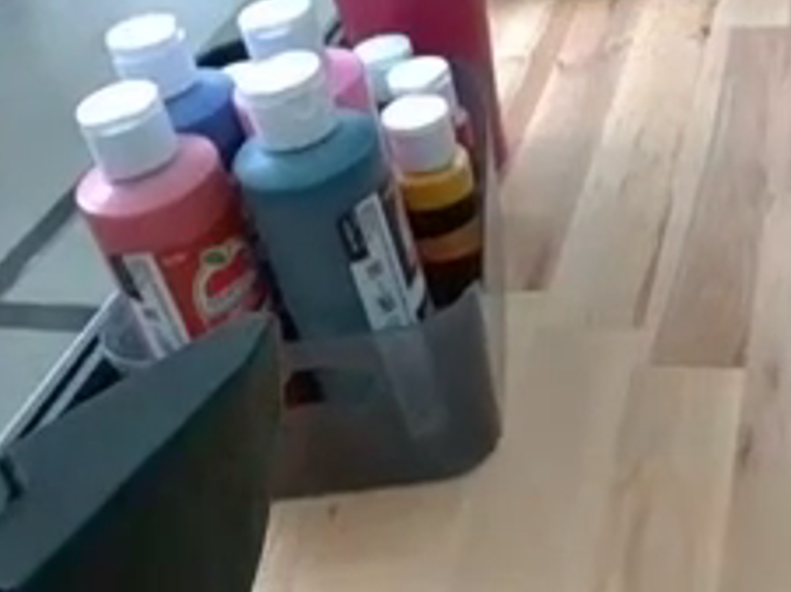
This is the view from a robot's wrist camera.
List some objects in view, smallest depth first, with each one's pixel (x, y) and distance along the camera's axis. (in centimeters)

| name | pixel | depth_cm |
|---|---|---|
| paint bottle | [323, 204] | 36.4 |
| paint bottle | [159, 204] | 36.6 |
| paint bottle | [155, 50] | 40.0 |
| paint bottle | [435, 176] | 45.8 |
| paint bottle | [418, 75] | 47.7 |

